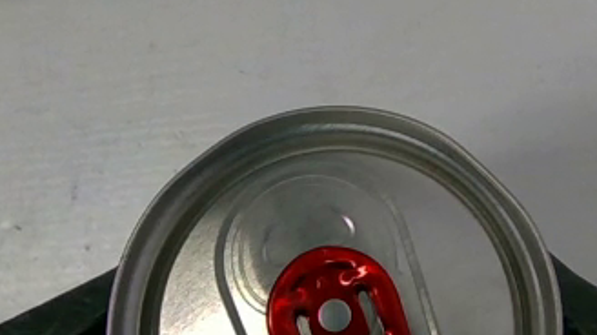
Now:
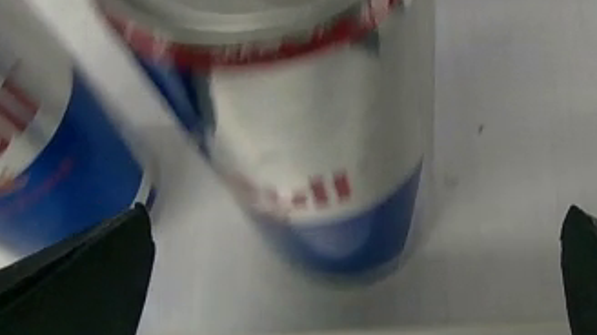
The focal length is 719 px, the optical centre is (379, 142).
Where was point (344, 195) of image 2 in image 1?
out of view
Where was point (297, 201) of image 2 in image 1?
out of view
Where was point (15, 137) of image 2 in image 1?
out of view
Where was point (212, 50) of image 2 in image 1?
out of view
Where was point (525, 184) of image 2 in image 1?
out of view
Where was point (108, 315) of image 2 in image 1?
on the gripper
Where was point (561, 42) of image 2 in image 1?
out of view
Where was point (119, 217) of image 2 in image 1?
on the gripper
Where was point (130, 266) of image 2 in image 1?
on the gripper
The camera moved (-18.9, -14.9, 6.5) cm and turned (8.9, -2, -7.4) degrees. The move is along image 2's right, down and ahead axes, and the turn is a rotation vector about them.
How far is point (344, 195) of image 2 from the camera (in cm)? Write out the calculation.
Match in image 1: out of view, so can't triangulate
Depth by eye: about 13.7 cm
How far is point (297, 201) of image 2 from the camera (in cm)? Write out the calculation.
Match in image 1: out of view, so can't triangulate
Depth by eye: about 13.6 cm
